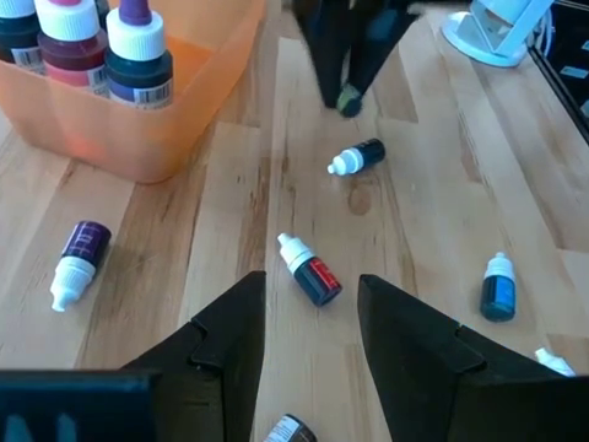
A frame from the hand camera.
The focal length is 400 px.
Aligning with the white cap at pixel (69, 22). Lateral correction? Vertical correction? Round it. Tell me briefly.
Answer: Just 0.12 m left and 0.08 m up.
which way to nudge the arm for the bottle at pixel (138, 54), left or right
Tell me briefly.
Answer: Going by the photo, left.
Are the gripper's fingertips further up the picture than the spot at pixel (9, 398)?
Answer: Yes.
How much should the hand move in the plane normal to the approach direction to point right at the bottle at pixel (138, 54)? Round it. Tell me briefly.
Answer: It's 0.08 m left and 0.07 m up.
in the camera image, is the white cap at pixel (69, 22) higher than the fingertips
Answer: Yes.
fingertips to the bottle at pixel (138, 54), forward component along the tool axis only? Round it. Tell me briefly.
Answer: About 0.12 m, forward only.
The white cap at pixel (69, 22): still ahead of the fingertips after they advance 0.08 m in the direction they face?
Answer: Yes.
